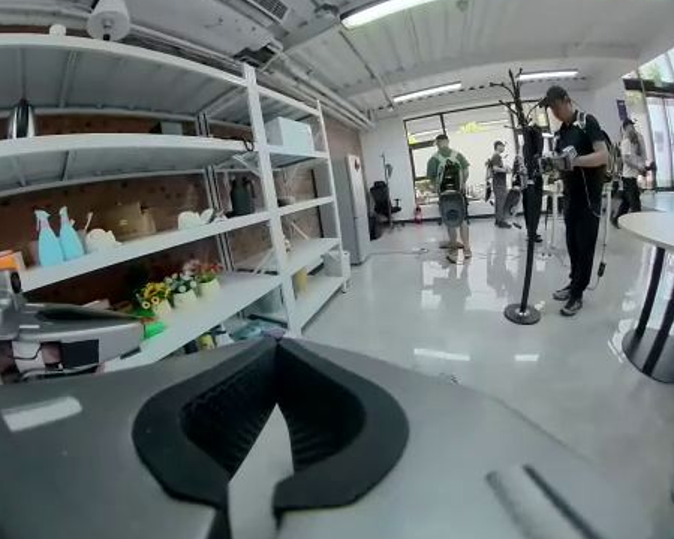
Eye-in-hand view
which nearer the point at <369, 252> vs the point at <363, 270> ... The point at <363, 270>
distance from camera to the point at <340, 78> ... 9.6 ft
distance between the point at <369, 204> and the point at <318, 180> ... 8.6 ft
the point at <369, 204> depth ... 17.6 ft
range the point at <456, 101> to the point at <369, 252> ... 13.1 ft
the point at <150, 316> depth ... 2.8 ft
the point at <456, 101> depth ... 13.3 ft
